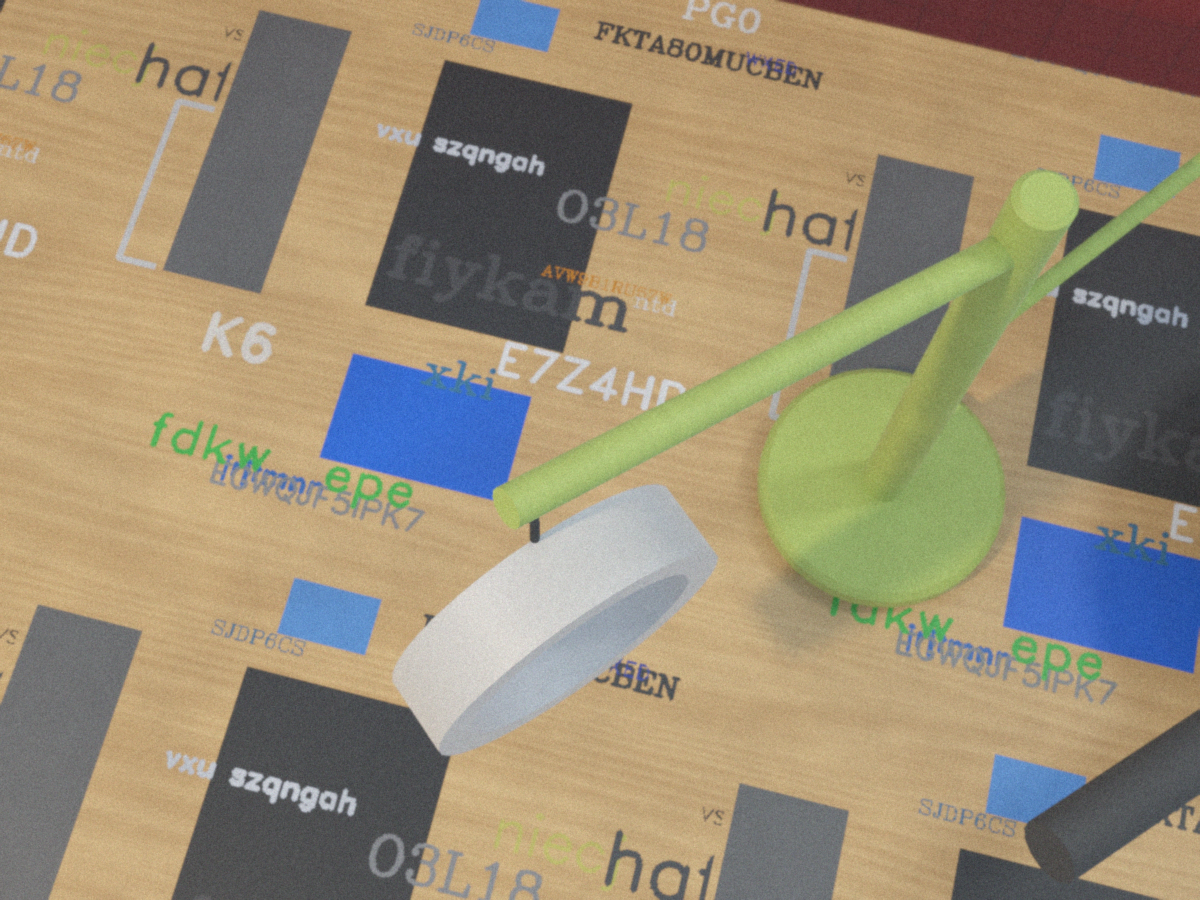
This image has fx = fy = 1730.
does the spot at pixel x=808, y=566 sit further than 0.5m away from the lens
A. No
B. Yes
B
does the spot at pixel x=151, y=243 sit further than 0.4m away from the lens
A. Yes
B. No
A
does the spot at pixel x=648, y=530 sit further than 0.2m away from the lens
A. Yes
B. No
A
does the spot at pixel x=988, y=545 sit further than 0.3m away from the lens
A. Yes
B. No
A
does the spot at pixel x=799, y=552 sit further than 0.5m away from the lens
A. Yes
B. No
A
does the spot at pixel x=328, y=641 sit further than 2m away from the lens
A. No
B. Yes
A
